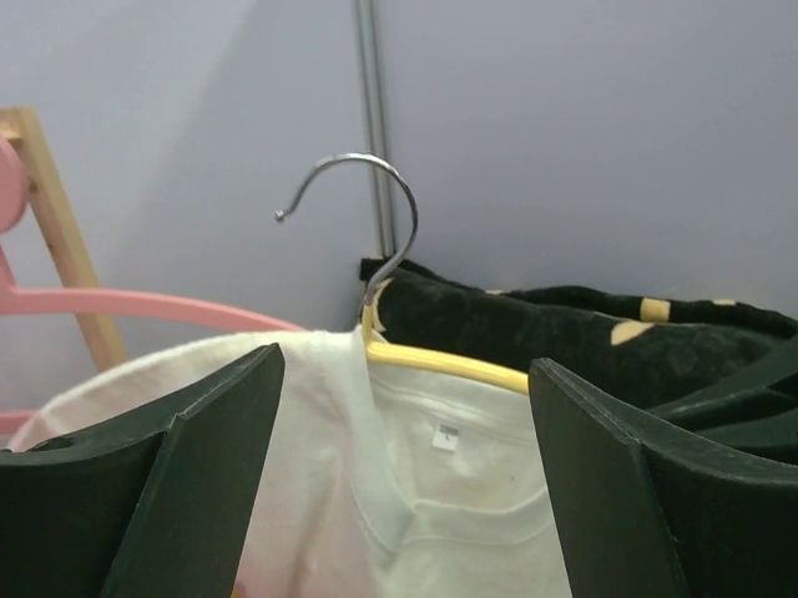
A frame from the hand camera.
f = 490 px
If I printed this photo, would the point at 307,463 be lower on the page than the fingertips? Yes.
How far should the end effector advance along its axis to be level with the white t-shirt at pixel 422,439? 0.9 in or so.
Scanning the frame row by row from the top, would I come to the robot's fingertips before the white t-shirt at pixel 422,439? Yes.
